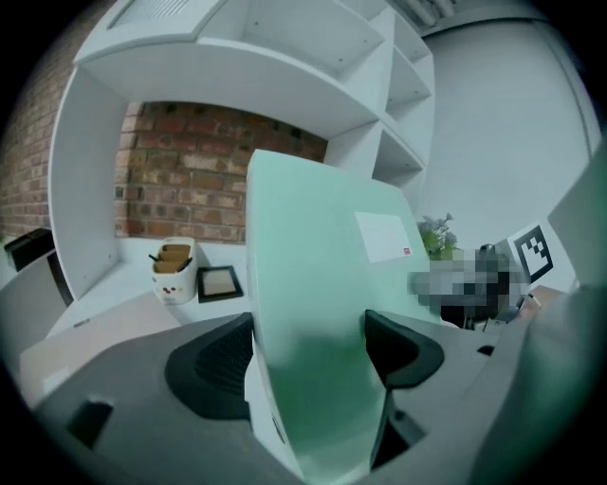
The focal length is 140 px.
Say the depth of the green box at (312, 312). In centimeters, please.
7.6 cm
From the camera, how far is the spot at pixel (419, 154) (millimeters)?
353 mm
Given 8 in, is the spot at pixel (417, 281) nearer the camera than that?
yes
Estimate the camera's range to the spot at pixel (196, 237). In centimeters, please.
44.3 cm
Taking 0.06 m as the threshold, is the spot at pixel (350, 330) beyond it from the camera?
yes
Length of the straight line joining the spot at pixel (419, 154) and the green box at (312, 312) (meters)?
0.559 m
